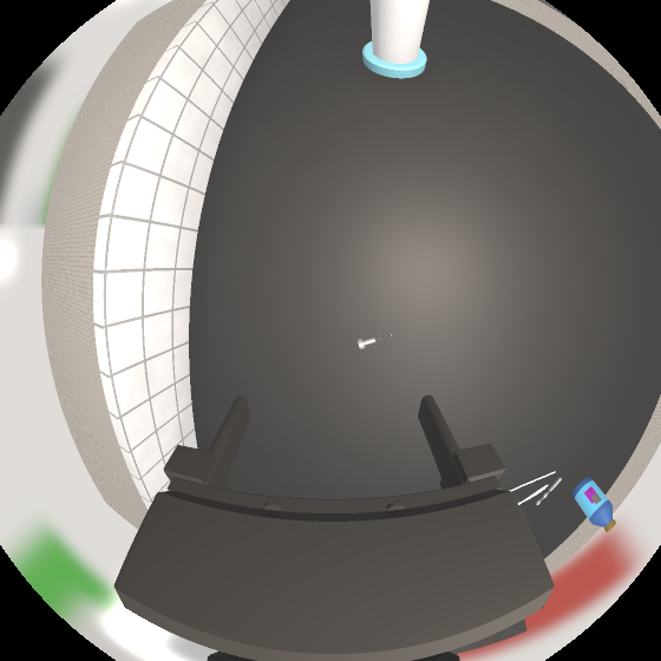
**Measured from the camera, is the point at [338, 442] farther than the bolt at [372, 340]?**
Yes

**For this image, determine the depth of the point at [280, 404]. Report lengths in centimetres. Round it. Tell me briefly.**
Looks like 32 cm.

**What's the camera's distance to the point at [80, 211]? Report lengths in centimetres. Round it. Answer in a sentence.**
It's roughly 123 cm from the lens.

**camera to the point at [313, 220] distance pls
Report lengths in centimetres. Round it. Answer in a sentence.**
It's roughly 26 cm from the lens.

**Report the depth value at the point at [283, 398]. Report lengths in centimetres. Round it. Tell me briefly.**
31 cm, roughly.

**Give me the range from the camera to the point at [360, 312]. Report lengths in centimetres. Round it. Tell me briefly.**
Approximately 27 cm.

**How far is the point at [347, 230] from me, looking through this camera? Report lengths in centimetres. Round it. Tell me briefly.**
26 cm or so.

